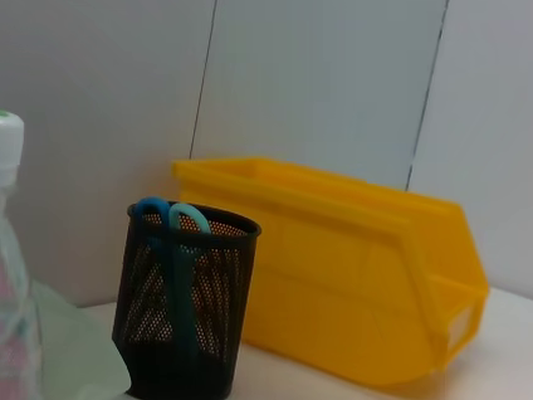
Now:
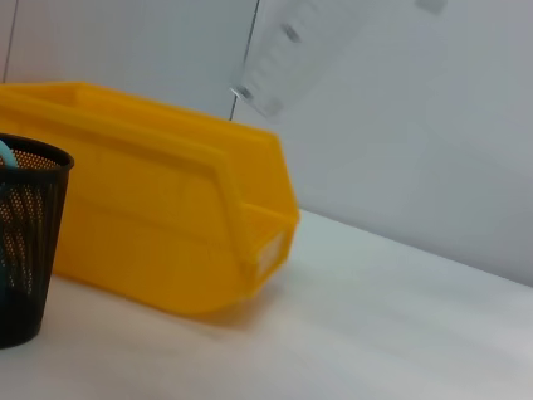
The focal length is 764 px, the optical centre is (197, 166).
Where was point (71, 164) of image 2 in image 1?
[258, 231]
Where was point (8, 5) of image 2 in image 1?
[195, 88]
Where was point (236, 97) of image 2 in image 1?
[411, 170]
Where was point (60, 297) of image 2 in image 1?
[250, 363]
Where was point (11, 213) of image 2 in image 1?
[204, 278]
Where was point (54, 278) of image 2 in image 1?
[243, 344]
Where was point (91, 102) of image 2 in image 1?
[270, 175]
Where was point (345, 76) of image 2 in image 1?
[531, 144]
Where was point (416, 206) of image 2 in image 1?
out of view
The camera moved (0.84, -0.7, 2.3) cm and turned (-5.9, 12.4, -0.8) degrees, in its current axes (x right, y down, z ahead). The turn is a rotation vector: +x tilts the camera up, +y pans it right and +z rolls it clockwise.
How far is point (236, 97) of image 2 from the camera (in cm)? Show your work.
Same point in image 1: (411, 170)
Lens distortion: small
With the camera's turn undone = (411, 170) rotated by (5.9, -12.4, 0.8) degrees = (241, 94)
Shift in x = 241 - 236 = 5 px, too small to triangulate
Estimated depth: about 95.5 cm
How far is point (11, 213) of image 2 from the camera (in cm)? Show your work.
Same point in image 1: (204, 278)
Lens distortion: small
With the camera's turn undone = (204, 278) rotated by (5.9, -12.4, 0.8) degrees = (36, 199)
Shift in x = 36 - 11 = 25 px
Pixels from centre = 36 - 197 = -161 px
Depth = (focal length * move right - pixels from centre * move ahead) / shift = (764 * 0.84 - (-161) * 2.3) / 25 = (641.76 - (-370.3)) / 25 = 1012.06 / 25 = 40.5 cm
